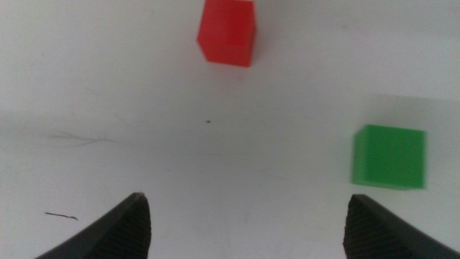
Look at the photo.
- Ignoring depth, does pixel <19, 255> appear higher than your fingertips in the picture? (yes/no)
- No.
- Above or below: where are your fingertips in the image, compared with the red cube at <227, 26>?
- In the image, the fingertips are below the red cube at <227, 26>.
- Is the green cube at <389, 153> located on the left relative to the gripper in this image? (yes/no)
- no
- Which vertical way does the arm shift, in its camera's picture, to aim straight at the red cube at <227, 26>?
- Up.
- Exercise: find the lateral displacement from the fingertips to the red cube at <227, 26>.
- It's 9 millimetres to the left.
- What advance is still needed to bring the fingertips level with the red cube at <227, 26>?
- Around 231 millimetres to go.
